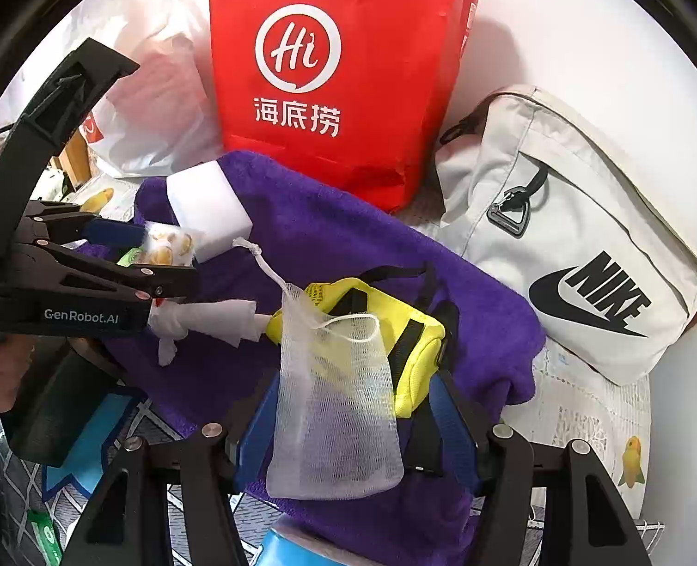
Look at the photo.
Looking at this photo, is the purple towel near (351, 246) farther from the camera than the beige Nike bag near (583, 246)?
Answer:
yep
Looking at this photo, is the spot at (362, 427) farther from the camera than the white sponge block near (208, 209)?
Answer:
nope
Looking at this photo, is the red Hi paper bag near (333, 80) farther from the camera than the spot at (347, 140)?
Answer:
nope
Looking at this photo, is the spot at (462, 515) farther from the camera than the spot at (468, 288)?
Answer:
nope
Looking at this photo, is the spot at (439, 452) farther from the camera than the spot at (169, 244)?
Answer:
nope
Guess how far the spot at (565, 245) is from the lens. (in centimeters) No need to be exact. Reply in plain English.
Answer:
I'd say 17 centimetres.
